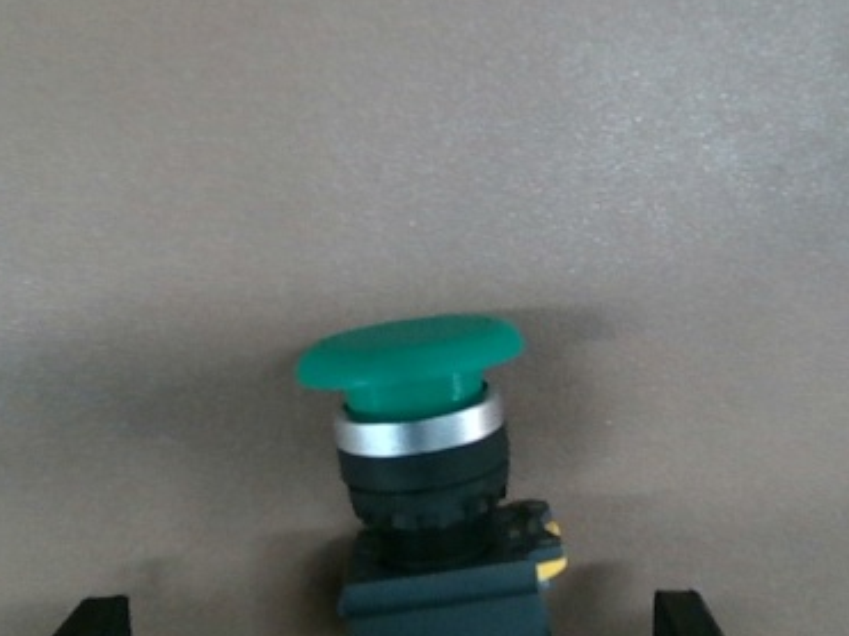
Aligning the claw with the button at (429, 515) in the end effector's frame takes 0.01 metres right and 0.03 metres up.
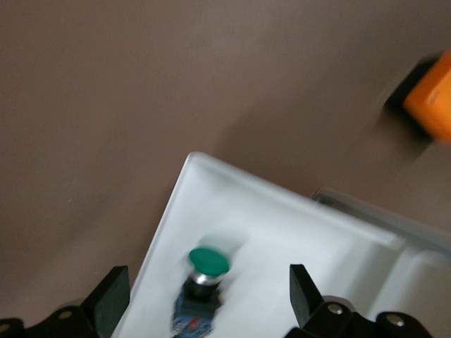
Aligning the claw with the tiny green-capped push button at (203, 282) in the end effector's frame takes 0.01 metres left and 0.08 metres down.
